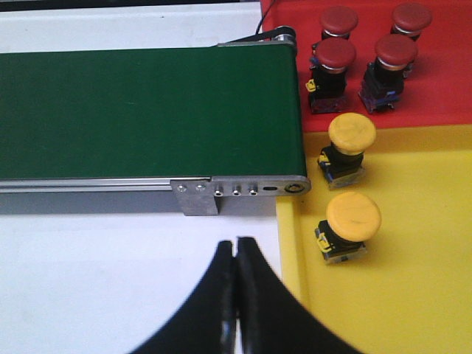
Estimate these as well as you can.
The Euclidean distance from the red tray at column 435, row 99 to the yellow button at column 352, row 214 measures 223 millimetres.
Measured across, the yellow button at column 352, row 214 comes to 38 millimetres.
